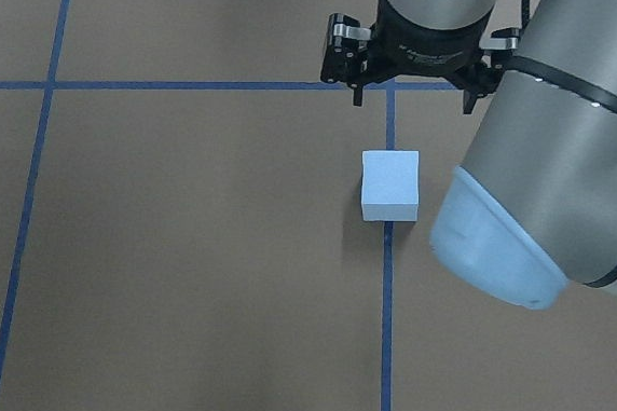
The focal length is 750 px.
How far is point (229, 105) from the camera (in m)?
0.89
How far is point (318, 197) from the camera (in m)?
0.85
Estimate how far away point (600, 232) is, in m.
0.36
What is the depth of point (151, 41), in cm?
92.0
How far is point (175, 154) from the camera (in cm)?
86.3
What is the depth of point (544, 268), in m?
0.36
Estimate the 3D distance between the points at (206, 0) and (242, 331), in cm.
41.6
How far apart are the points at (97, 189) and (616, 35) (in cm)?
67.9
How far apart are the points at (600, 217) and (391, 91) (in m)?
0.56
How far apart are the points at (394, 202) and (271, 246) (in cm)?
14.9
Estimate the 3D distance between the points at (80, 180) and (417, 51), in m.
0.53
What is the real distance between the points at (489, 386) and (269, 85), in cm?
42.6
